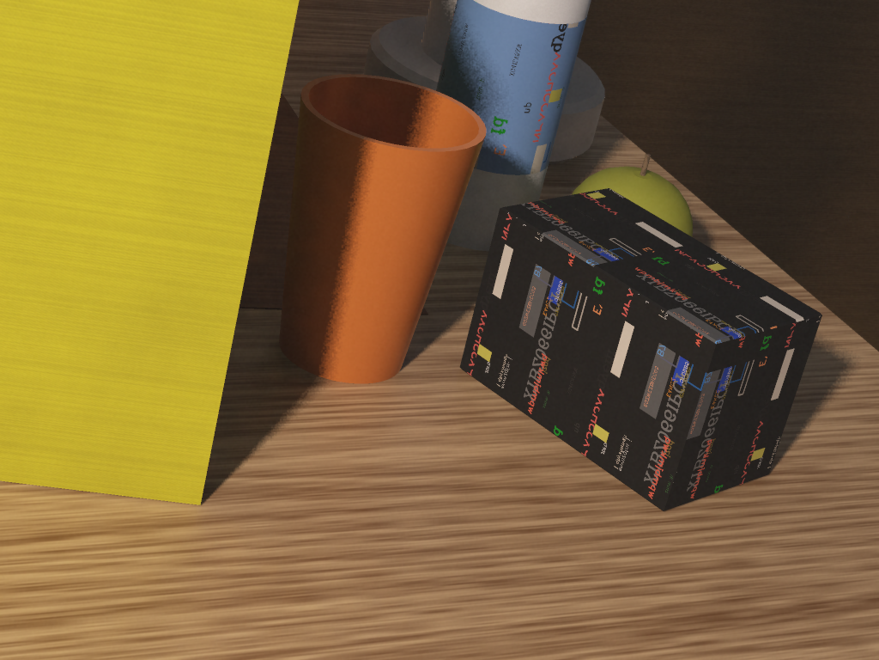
How long would a straight line from pixel (356, 137) to pixel (185, 628) be? Measure in millimeters.
208 mm
How long would a straight line from pixel (80, 326) to the box near (638, 345) be? Measure in millimeters.
220 mm
How long would a straight line from the cup near (370, 219) to pixel (176, 27) be? Measure in millimeters.
165 mm
How long would a straight line from pixel (759, 268) to pixel (501, 4) be? Measure in millimeters.
204 mm
I wonder if pixel (759, 268) is further away from the camera than the cup near (370, 219). (yes/no)
yes
i need the depth for the box near (638, 345)
Measure in millimeters.
794 mm
